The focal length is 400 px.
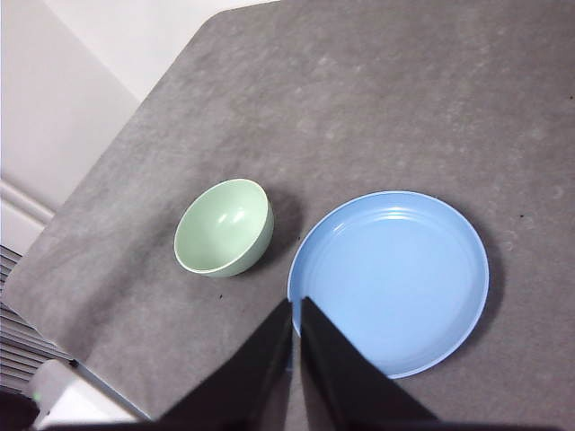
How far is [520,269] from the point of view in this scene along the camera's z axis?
374 millimetres

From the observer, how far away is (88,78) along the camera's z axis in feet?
4.272

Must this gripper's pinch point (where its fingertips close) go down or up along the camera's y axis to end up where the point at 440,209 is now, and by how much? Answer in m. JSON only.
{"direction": "up", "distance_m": 0.034}

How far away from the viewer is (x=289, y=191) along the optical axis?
549 millimetres

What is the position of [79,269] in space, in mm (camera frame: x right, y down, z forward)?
(-344, 89, 651)

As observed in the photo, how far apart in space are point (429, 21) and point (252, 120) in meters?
0.312

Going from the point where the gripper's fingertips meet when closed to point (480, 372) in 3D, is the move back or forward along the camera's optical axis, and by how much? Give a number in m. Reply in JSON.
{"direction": "forward", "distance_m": 0.220}

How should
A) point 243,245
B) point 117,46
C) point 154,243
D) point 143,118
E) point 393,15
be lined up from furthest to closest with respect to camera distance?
point 117,46
point 143,118
point 393,15
point 154,243
point 243,245

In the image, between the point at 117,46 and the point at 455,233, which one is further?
the point at 117,46

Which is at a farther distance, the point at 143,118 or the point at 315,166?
the point at 143,118

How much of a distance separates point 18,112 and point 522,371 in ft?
4.623

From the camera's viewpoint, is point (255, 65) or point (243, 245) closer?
point (243, 245)

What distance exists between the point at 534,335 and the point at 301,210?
0.285 meters

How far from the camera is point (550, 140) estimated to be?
429 millimetres

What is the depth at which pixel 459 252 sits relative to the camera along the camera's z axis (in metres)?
0.396

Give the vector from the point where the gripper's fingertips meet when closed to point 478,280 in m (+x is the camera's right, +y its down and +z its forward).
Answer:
(0.164, 0.030, 0.243)

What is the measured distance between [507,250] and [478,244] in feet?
0.121

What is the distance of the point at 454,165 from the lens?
0.463m

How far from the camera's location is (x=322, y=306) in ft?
1.405

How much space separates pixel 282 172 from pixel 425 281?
0.261 meters

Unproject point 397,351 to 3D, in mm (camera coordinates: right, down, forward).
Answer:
(95, 126, 374)

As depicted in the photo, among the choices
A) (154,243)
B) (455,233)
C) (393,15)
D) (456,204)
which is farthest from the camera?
(393,15)

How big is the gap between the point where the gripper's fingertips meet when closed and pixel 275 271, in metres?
0.366

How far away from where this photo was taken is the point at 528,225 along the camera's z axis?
0.392 metres

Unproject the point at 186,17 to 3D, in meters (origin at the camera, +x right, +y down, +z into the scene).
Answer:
(-0.275, -0.501, 1.035)

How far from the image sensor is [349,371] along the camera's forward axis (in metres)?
0.080

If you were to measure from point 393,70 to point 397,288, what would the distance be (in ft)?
1.121
